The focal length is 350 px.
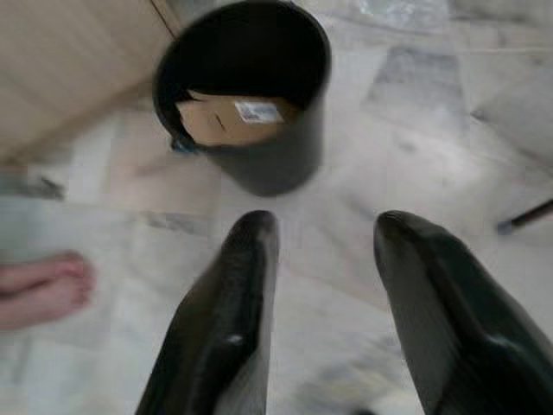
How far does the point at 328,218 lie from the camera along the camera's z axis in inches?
29.78

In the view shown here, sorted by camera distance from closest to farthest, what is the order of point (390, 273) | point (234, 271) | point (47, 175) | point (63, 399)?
point (234, 271) < point (390, 273) < point (63, 399) < point (47, 175)

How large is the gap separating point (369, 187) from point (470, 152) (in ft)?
0.754

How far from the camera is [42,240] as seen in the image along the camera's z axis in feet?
2.934

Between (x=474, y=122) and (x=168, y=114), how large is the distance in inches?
25.76

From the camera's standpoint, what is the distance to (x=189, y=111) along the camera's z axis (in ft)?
2.079

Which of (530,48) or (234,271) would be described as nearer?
(234,271)

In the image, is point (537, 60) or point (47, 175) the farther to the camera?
point (47, 175)

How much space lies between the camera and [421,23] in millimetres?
865

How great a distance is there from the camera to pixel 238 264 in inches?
2.59

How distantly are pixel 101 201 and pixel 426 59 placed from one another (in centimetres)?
88.0

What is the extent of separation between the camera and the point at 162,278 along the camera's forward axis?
2.617 ft

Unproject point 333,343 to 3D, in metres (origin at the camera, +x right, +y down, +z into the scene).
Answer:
(0.122, 0.273, 0.672)

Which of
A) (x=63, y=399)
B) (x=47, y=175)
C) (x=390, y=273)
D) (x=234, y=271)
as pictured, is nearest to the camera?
(x=234, y=271)

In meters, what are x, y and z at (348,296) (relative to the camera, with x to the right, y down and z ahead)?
(0.155, 0.187, 0.695)

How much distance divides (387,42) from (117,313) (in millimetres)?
920

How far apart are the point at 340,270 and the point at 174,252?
1.255ft

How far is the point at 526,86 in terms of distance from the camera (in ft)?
2.581

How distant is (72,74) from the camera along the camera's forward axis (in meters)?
0.780

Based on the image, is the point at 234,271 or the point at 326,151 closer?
the point at 234,271

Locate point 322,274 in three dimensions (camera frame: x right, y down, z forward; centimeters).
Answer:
(10.6, 14.8, 71.9)

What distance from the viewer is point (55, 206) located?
0.917 metres

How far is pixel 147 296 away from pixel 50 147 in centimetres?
51.2
